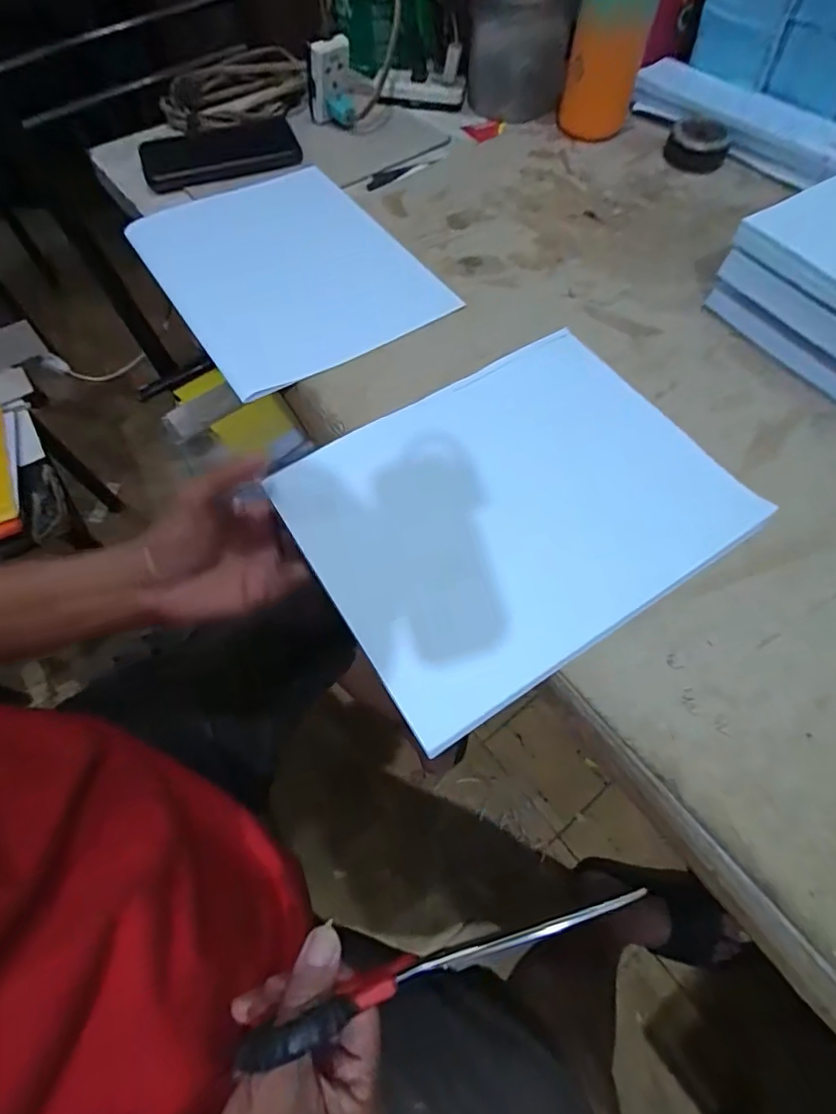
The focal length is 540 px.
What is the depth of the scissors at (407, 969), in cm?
30.4
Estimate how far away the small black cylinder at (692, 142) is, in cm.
57.0
